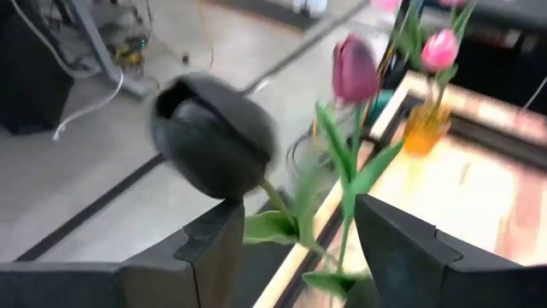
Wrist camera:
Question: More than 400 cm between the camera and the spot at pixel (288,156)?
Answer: No.

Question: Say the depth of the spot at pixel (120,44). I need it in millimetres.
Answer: It's roughly 2462 mm from the lens.

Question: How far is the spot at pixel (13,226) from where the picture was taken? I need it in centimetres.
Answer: Roughly 133.2 cm from the viewpoint.

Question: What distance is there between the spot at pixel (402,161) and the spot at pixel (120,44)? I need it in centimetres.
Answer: 272.5 cm

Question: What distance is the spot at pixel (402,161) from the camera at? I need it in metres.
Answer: 0.538 m or so.

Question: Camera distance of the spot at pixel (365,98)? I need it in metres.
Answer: Approximately 0.198 m.

